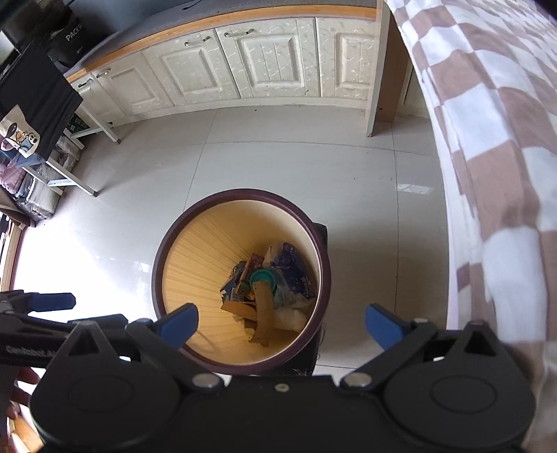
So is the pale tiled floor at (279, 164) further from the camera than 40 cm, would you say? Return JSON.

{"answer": true}

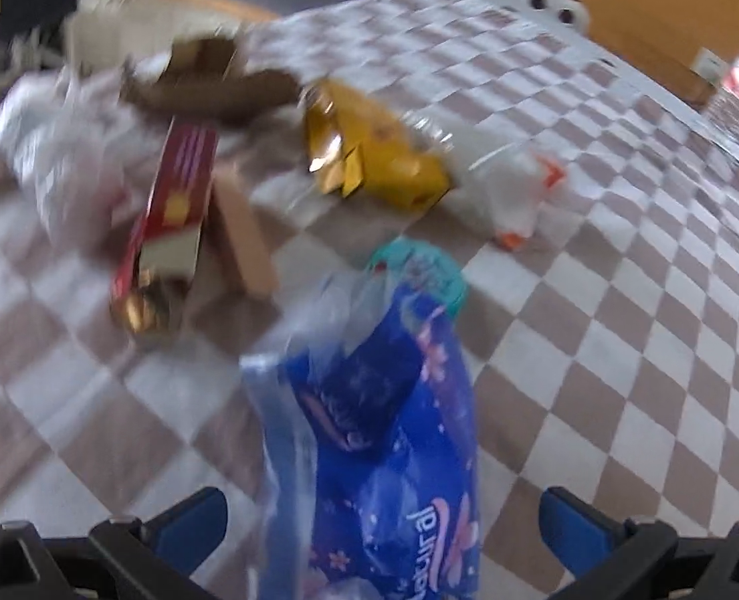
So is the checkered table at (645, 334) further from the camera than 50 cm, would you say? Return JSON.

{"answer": false}

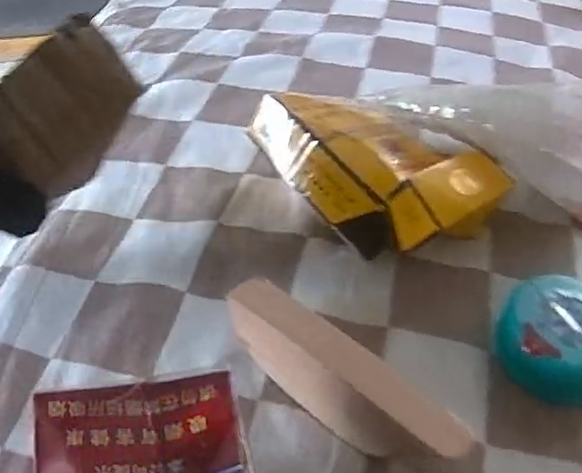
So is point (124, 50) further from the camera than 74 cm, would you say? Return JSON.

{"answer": false}

